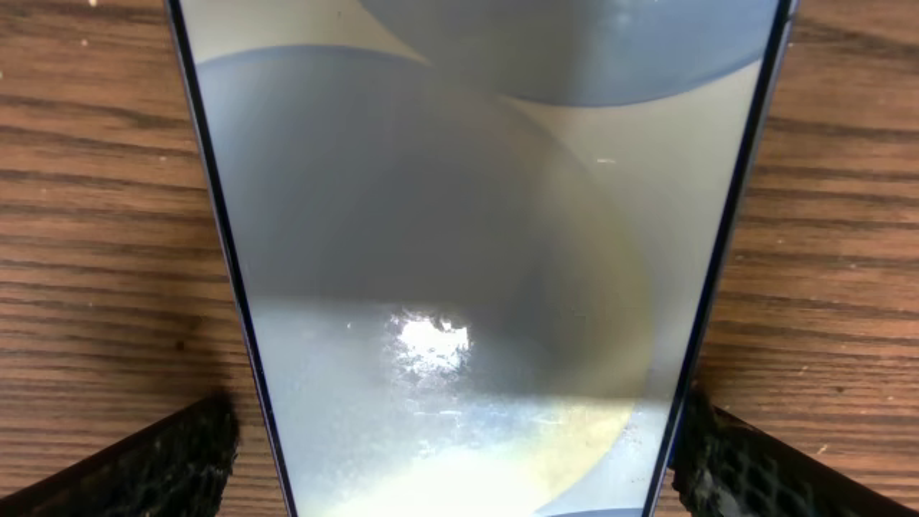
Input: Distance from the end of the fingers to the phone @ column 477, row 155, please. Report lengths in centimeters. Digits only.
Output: 5.6
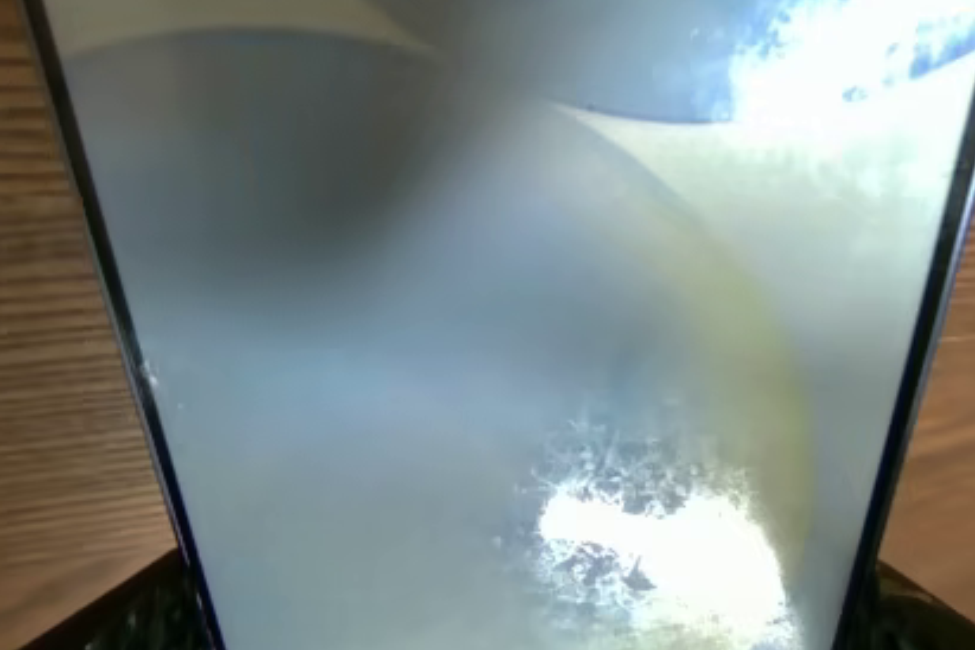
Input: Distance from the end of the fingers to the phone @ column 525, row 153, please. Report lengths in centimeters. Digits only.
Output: 5.8
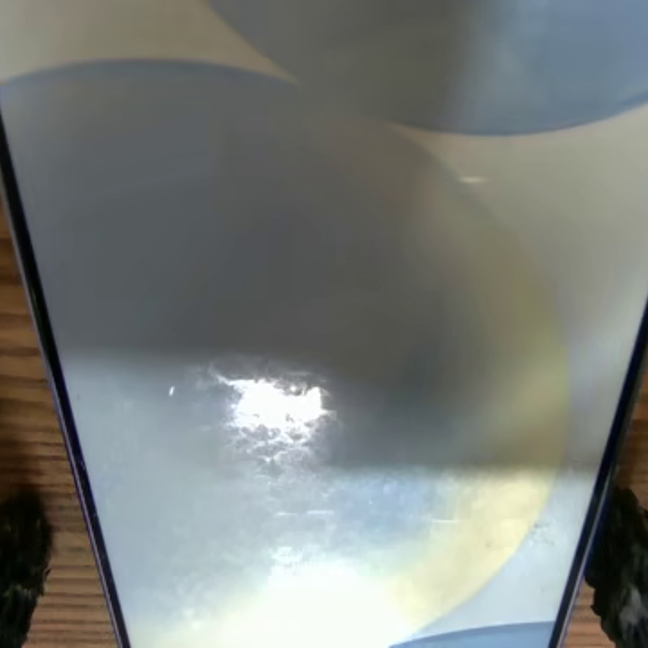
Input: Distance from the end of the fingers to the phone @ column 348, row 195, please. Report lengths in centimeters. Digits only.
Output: 5.6
